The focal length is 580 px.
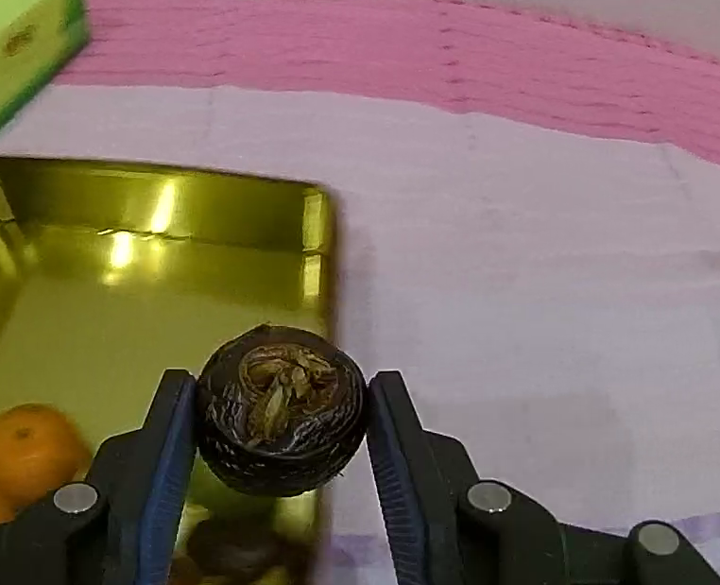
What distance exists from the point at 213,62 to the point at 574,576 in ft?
1.169

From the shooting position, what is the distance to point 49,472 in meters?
0.173

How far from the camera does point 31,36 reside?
0.945 feet

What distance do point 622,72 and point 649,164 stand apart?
109 millimetres

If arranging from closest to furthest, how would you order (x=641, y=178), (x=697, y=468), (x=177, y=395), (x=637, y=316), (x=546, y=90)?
(x=177, y=395), (x=697, y=468), (x=637, y=316), (x=641, y=178), (x=546, y=90)

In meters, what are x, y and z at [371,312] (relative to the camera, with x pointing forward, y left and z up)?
(0.259, -0.005, -0.009)

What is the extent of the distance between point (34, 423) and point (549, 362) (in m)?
0.214

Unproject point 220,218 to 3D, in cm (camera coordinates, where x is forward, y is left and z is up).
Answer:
(25.0, 6.1, 3.2)

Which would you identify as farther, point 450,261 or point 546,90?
point 546,90

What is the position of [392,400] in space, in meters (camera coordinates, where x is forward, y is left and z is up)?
(0.106, -0.006, -0.020)

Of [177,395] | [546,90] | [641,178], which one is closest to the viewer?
[177,395]

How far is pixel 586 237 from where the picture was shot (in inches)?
11.88

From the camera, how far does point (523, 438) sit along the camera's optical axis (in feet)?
0.766

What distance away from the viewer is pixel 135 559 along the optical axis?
0.220 ft

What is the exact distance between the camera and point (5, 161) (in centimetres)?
21.8

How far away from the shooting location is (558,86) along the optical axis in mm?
380

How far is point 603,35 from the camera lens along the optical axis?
0.432 m

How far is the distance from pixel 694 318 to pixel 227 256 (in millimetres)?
247

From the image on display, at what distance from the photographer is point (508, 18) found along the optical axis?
42.1cm

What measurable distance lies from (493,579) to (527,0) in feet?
1.536

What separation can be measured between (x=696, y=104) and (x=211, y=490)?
1.477ft

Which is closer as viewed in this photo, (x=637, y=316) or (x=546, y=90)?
(x=637, y=316)
